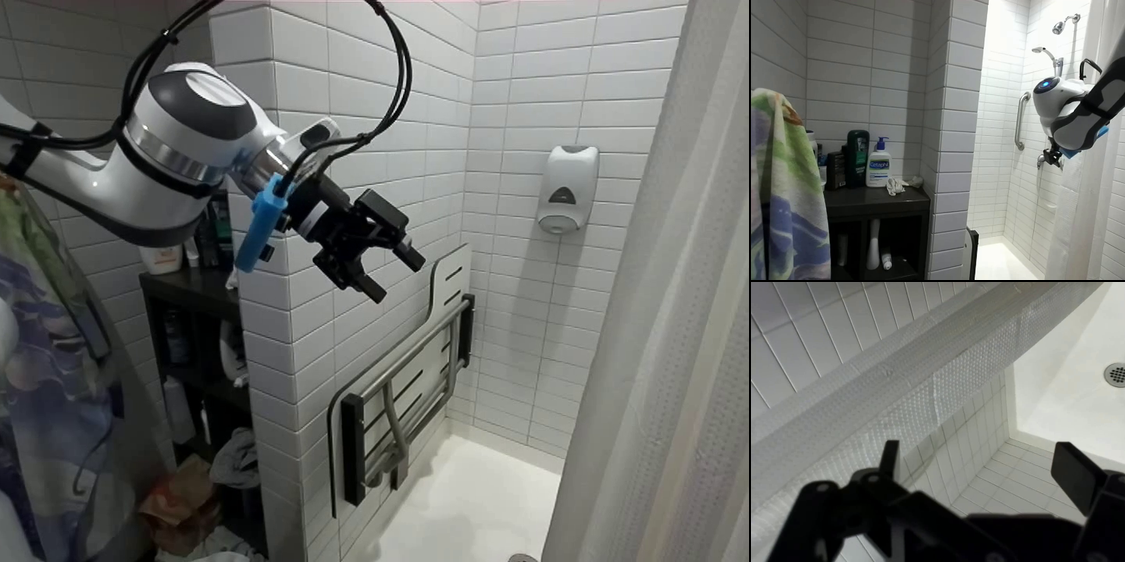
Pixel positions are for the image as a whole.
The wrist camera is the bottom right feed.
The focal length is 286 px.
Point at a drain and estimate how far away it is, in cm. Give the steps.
Pixel: (1121, 374)
Edge pixels: (1120, 362), (1120, 387)
Apparent span = 387 - 362 = 25 px
Actual span ≈ 10.6 cm
Depth = focal length × actual span / apparent span = 286 × 10.6 / 25 = 121.3 cm
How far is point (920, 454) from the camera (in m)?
1.156
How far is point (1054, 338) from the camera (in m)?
1.265
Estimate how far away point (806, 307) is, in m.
0.684
